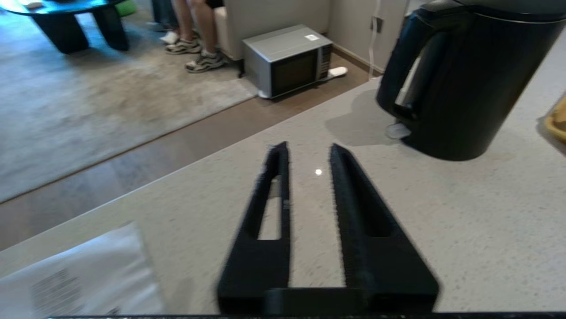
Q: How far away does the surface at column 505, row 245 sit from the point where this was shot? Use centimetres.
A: 30.3
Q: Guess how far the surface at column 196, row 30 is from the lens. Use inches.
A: 79.0
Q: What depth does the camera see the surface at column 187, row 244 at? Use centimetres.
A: 29.2
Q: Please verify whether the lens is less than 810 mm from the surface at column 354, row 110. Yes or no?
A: Yes
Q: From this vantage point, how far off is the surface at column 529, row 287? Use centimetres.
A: 27.5
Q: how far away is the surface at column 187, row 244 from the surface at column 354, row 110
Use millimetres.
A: 312
